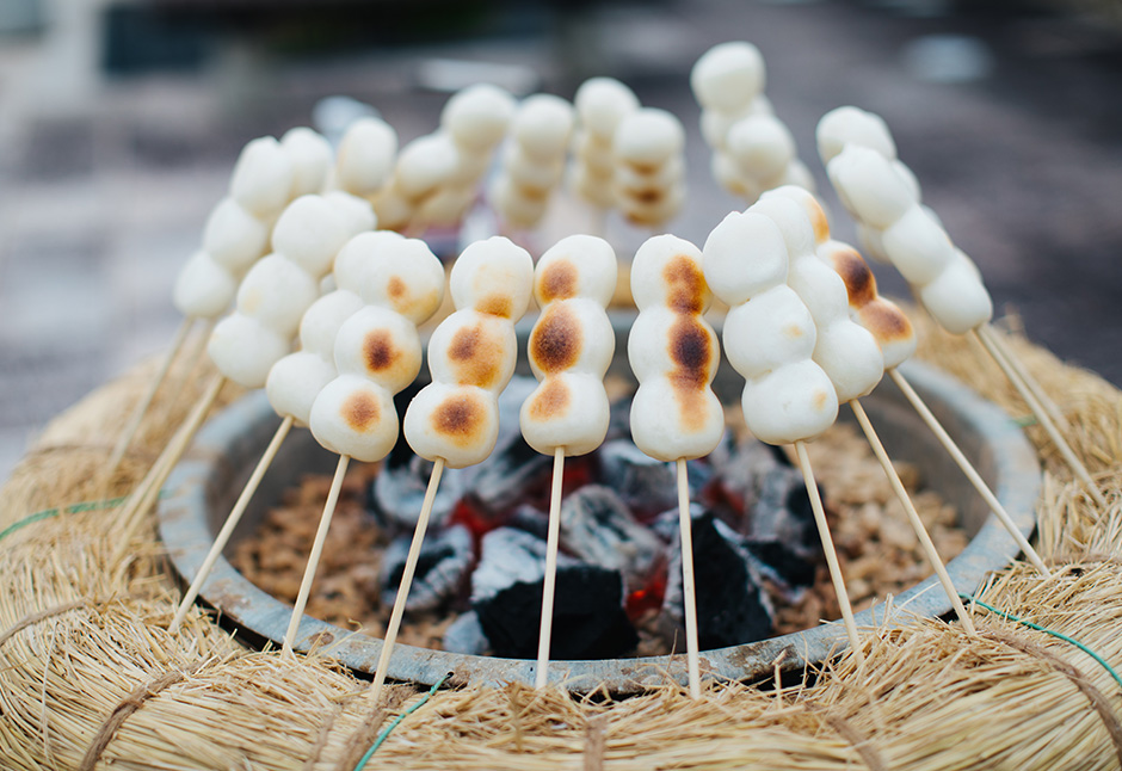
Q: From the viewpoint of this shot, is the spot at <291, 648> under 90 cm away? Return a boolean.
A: True
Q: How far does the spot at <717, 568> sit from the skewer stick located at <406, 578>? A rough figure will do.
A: About 16 cm
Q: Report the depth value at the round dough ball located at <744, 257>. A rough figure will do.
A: About 54 cm
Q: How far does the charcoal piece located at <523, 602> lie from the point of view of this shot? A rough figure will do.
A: About 61 cm
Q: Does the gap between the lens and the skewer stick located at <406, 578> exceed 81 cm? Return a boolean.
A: False
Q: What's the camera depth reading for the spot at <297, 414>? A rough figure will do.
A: About 59 cm
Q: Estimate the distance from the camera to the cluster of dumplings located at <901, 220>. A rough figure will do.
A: About 60 cm
